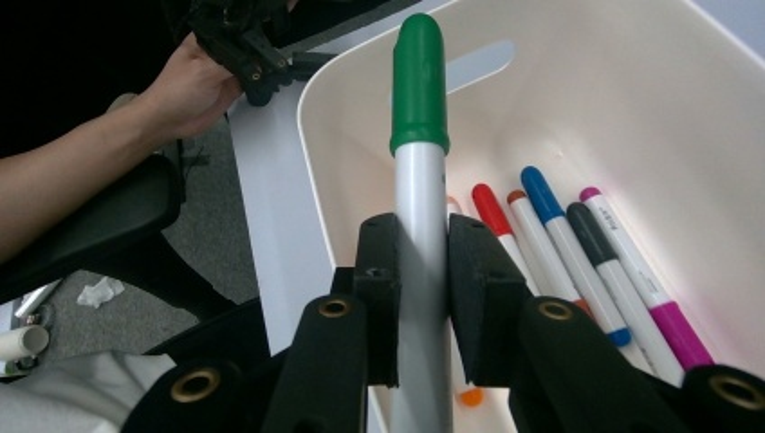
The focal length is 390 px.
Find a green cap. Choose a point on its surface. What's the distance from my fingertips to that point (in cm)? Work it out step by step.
Where the fingertips would meet: at (413, 239), depth: about 11.2 cm
Green cap: at (417, 51), depth: about 12.5 cm
Ahead = object depth - fingertip depth = 12.5 - 11.2 = 1.3 cm
Right of the fingertips: about 0.3 cm
Down from the fingertips: about -6.0 cm
Total distance = sqrt(ahead^2 + right^2 + down^2) = sqrt(1.3^2 + 0.3^2 + (-6.0)^2) = 6.1 cm
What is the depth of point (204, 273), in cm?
116.9
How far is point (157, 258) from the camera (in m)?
0.459
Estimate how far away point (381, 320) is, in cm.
7.3
